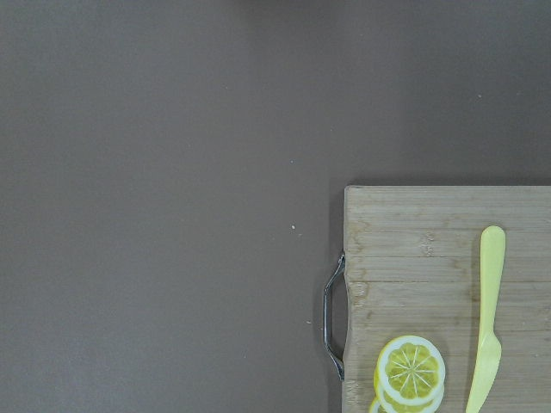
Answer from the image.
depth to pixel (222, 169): 36 centimeters.
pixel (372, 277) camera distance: 35 centimeters.
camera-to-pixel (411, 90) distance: 36 centimeters.
